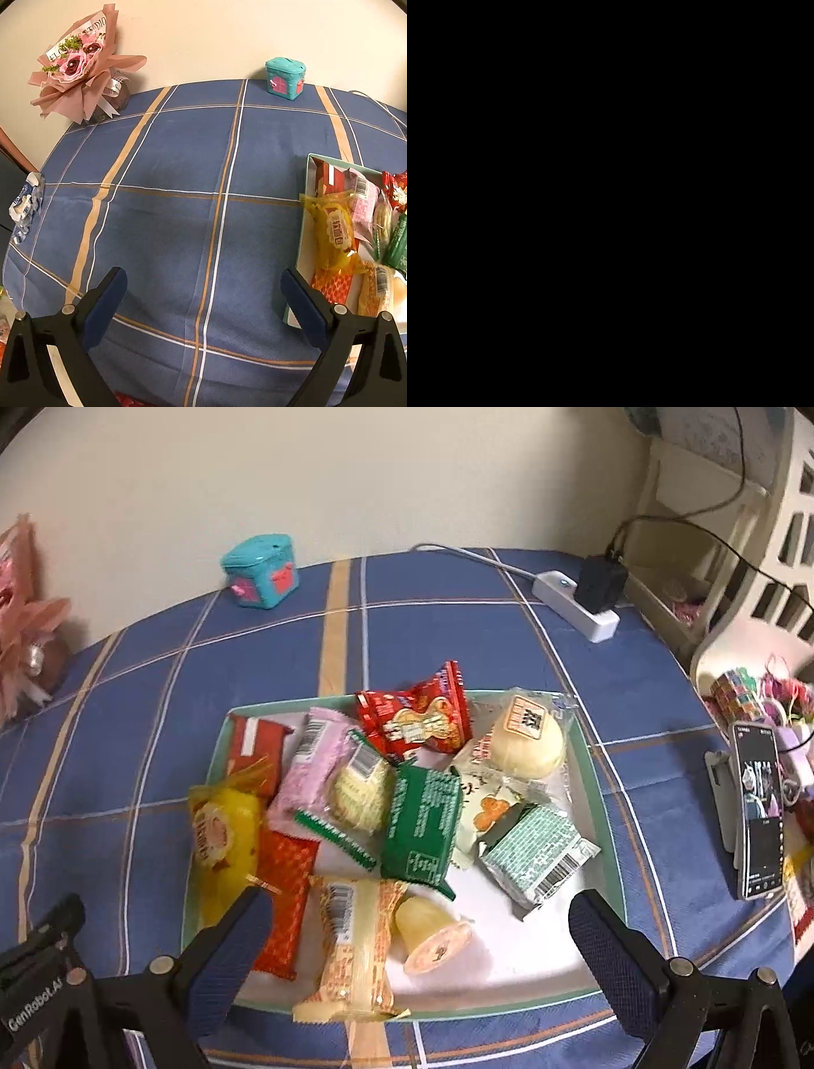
How far from the camera would you say the pale green barcoded packet seen at (539,852) is (mm)?
203 millimeters

How far from the camera would you say the red peanut-printed bag seen at (415,720) is (mm)?
246 millimeters

How far from the camera would you say the pale jelly cup seen at (432,930) is (mm)?
171 millimeters

How far from the camera would you say the dark green packet seen at (422,823) is (mm)?
206 millimeters

How far from the camera would you say the barcode seen at (342,914) is (mm)?
177 millimeters

How far from the camera would you say the point at (476,671) is (mm)?
338 millimeters

What's the depth of the point at (422,616) in this frame (mm)?
392 millimeters

